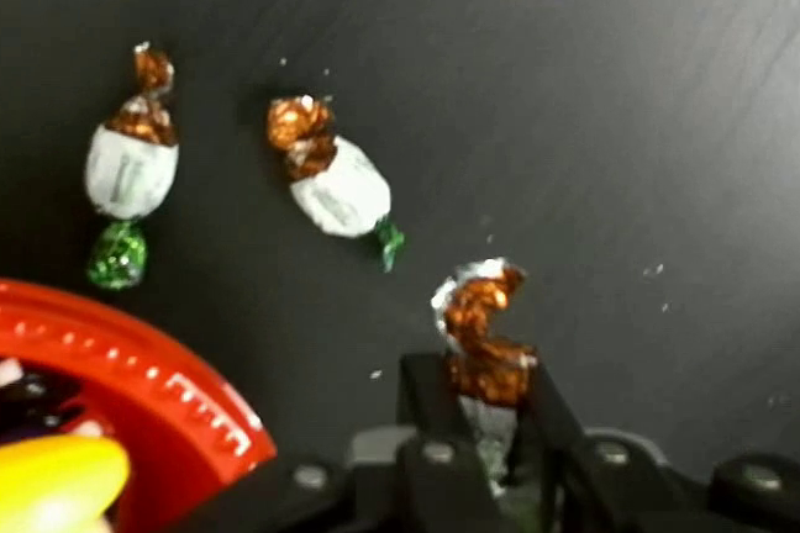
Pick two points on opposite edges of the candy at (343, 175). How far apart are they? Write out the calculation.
Real size ≈ 2.1 cm
Edges: (302, 208), (367, 158)
Size in the image = √((367 − 302)² + (208 − 158)²) = 82 px
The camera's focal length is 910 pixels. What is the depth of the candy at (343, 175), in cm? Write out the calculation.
Distance from the camera = focal length × real size ÷ size in the image = 910 × 2.1 ÷ 82 = 23.3 cm
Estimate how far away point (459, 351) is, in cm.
16.5
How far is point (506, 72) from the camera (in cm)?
23.8
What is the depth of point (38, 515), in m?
0.206
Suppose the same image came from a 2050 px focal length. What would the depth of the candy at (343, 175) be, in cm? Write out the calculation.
Distance from the camera = focal length × real size ÷ size in the image = 2050 × 2.1 ÷ 82 = 52.5 cm
